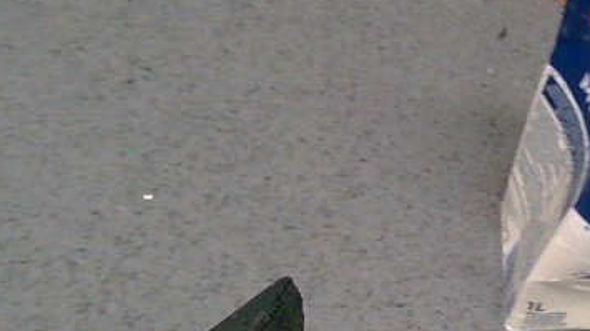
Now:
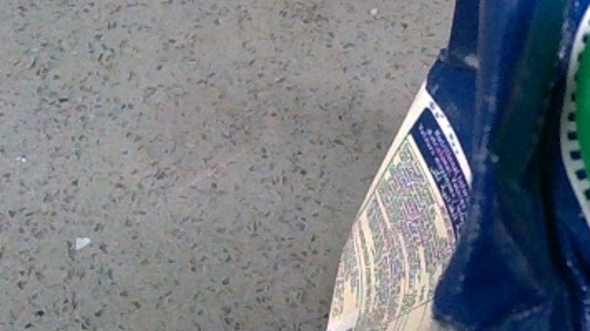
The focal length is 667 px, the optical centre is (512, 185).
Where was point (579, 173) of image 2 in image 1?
moved
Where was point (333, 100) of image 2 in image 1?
out of view
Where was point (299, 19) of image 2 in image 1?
out of view
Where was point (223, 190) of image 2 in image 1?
out of view
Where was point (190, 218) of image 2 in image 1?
out of view
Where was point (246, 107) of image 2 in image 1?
out of view
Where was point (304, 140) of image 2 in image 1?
out of view
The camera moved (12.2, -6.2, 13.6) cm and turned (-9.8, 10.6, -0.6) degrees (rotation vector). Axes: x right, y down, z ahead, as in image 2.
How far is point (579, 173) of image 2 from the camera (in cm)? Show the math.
In image 1: it moved, so can't triangulate
Estimated depth ≈ 6.5 cm
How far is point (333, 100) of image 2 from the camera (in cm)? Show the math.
In image 1: out of view, so can't triangulate
Estimated depth ≈ 26.1 cm
